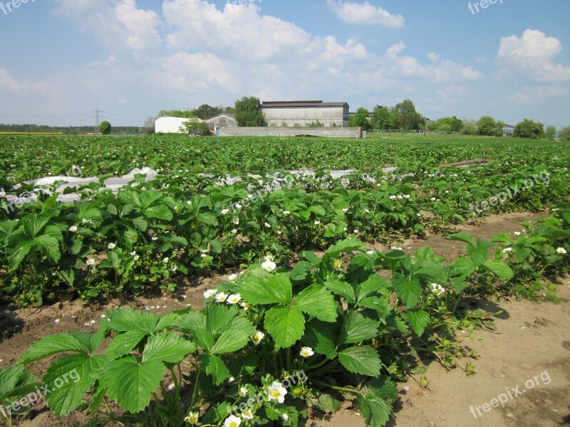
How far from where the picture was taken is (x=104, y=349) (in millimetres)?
2338

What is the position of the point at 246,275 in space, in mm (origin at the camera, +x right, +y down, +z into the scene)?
(-218, 346, 1905)

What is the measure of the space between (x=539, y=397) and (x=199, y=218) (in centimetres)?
281

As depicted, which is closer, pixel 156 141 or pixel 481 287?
pixel 481 287

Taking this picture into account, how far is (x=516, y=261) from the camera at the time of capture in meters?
3.40

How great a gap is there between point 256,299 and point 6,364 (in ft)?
6.13

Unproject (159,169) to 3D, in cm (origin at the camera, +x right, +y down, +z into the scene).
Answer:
(-311, -111, 844)

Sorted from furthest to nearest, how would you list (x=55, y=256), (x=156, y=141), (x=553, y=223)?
(x=156, y=141) → (x=553, y=223) → (x=55, y=256)

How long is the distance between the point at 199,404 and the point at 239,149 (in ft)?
44.2

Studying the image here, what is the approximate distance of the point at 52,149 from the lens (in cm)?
1366

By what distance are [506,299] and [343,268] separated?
1.81 m

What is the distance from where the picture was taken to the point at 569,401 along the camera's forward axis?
1.93 metres

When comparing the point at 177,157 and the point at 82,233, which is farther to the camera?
the point at 177,157

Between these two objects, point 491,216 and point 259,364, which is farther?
point 491,216

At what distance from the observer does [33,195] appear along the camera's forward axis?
414 centimetres

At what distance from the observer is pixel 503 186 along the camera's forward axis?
664cm

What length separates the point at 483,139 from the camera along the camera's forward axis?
163ft

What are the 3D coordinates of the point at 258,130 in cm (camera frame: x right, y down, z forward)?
(-413, -1284, 5247)

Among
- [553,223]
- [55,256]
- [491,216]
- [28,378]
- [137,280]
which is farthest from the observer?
[491,216]

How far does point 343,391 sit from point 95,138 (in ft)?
95.6

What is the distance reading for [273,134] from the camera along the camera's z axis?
52.7 meters

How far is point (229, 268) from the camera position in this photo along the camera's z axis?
3561 millimetres

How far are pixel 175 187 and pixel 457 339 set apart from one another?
314 cm
